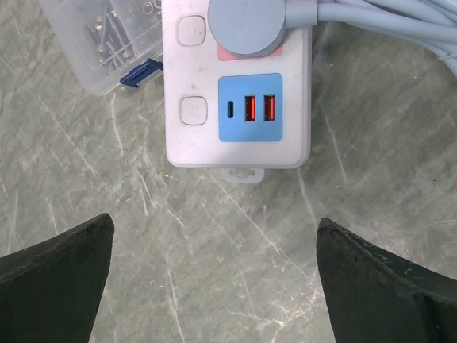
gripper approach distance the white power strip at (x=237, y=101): 2.5 inches.
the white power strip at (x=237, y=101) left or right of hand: Right.
